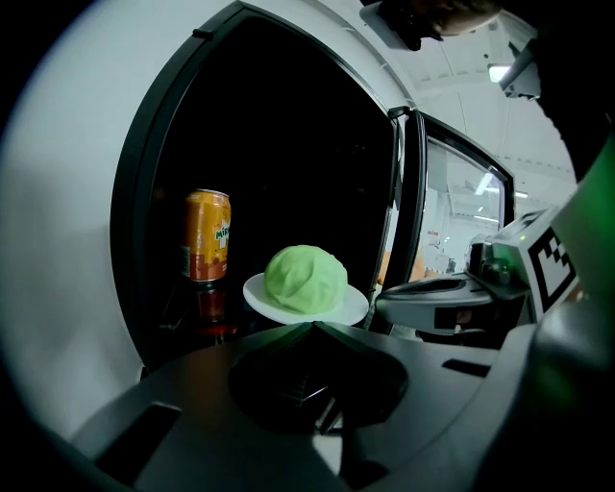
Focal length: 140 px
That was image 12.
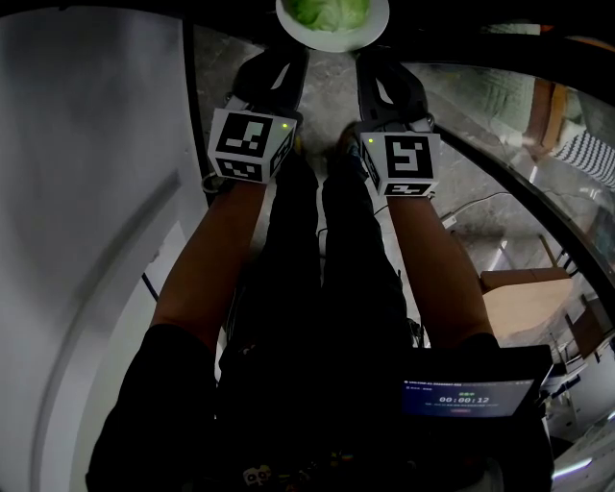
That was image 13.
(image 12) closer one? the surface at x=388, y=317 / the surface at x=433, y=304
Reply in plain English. The closer one is the surface at x=433, y=304.
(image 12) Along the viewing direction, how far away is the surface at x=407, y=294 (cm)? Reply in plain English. Depth: 11.6 centimeters.
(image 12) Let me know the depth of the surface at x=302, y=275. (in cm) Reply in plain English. 14.0 centimeters.
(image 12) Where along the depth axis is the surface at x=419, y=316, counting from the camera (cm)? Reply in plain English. Somewhere near 10.0 centimeters.
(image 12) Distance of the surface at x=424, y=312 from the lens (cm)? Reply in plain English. Estimated at 9.6 centimeters.
